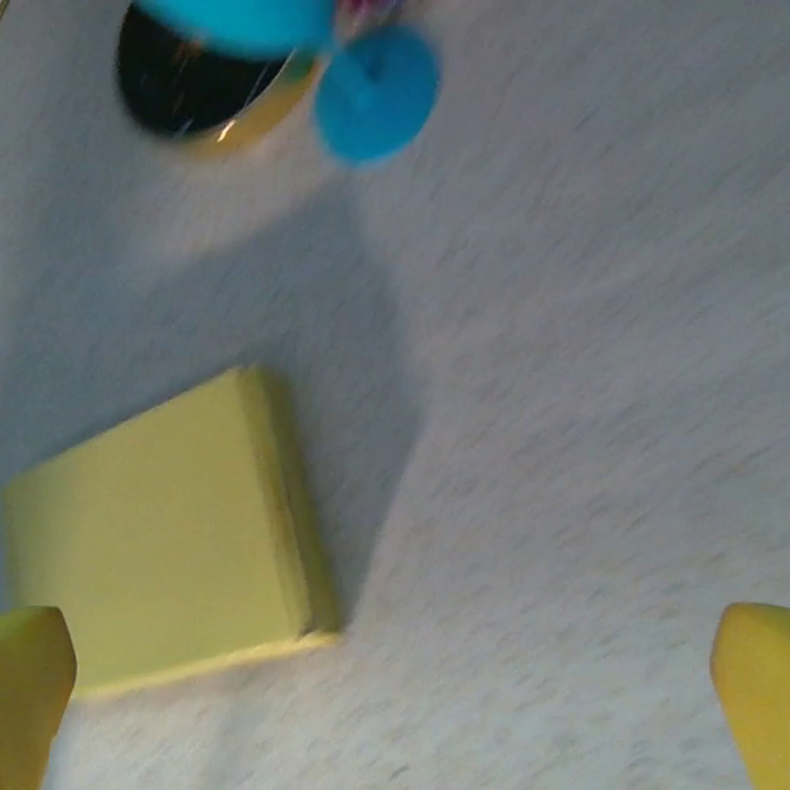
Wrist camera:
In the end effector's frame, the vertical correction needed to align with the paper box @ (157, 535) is 5 inches down.
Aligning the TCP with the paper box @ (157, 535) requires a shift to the left.
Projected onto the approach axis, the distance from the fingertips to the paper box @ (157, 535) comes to 8 inches.
